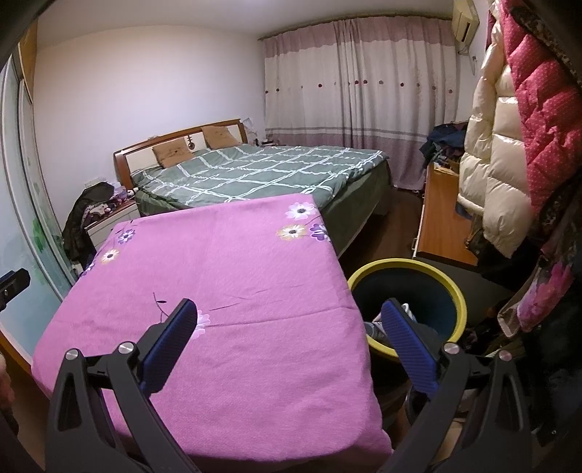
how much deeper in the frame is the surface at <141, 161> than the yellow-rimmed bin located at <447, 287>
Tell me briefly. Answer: Close to 1.636m.
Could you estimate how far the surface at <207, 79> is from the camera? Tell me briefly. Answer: 2.341m from the camera.
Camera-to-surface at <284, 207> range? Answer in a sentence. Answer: The depth is 0.558m.
